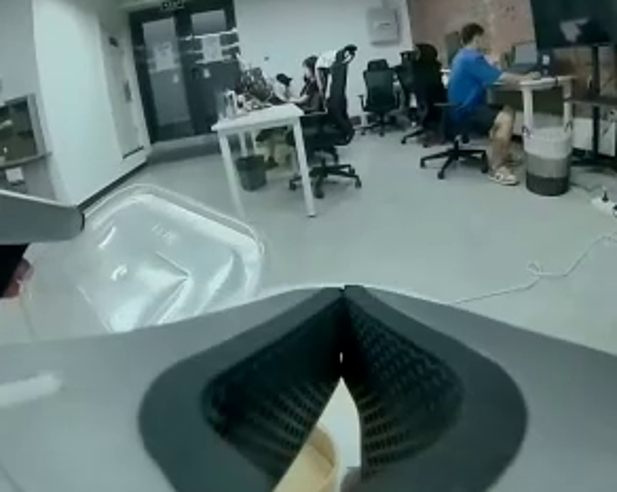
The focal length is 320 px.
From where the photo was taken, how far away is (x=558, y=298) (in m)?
1.104

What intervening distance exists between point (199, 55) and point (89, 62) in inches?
66.27

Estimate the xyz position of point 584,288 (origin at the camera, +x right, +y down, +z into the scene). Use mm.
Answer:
(1099, 258, 1091)

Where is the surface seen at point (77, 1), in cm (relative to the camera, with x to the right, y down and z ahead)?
(-292.5, -260.0, 264.9)

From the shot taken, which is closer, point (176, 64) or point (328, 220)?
point (328, 220)

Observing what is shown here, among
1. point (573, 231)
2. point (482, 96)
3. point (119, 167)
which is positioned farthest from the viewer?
point (119, 167)

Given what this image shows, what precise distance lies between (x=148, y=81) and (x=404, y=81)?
3.948m

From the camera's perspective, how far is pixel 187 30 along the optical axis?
4.015 m

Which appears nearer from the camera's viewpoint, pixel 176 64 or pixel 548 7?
pixel 548 7

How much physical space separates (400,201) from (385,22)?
3.651 metres

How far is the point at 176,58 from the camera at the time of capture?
421.8 centimetres

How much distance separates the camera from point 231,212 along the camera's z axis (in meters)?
2.615

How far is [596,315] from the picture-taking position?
3.170 feet

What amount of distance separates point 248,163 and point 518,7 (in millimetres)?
3147

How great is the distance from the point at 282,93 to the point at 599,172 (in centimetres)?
291.3

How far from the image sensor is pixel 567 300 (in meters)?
1.079

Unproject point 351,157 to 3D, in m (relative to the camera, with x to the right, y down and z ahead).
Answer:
(0.484, -0.984, 3.493)

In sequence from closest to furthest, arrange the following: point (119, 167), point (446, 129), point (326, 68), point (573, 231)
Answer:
point (573, 231) < point (446, 129) < point (326, 68) < point (119, 167)

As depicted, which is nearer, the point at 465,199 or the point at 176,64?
the point at 465,199

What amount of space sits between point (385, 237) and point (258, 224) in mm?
929

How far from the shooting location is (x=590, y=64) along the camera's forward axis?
1.674 m

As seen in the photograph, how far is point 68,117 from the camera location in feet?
9.458

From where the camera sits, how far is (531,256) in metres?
1.364
